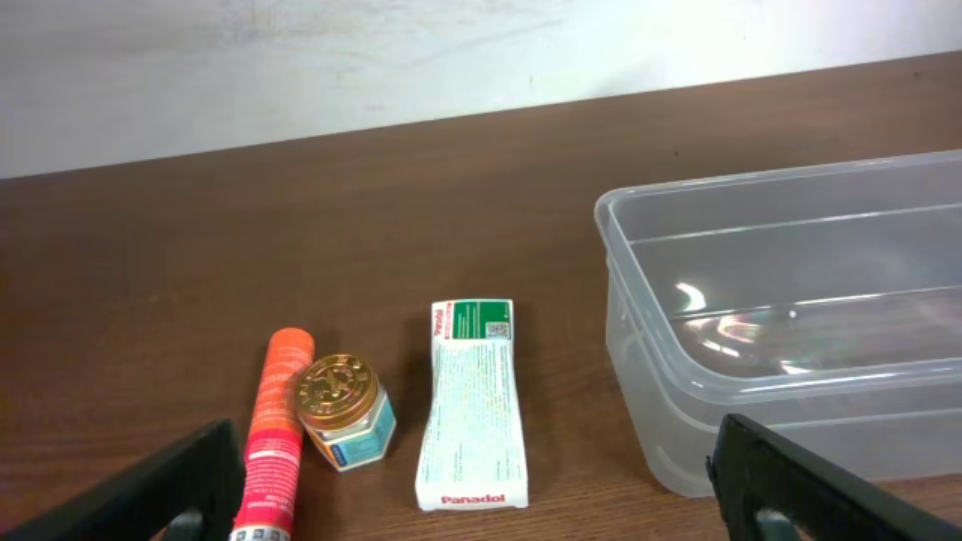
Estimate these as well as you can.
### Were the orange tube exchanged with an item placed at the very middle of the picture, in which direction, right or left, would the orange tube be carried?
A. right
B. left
A

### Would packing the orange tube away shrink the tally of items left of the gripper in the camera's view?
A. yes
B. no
A

